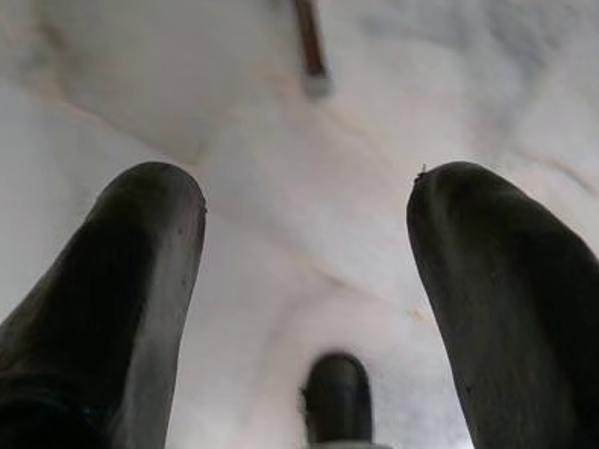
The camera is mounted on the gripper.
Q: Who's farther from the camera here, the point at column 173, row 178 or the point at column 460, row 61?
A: The point at column 460, row 61.
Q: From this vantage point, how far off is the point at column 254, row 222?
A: 0.636 m.
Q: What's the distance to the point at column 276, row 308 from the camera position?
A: 0.630 m.
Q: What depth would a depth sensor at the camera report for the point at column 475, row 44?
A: 0.631 m.
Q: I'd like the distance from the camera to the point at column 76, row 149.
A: 0.653 m.
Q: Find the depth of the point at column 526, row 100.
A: 0.626 m.
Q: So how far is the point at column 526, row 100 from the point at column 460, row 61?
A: 0.079 m.
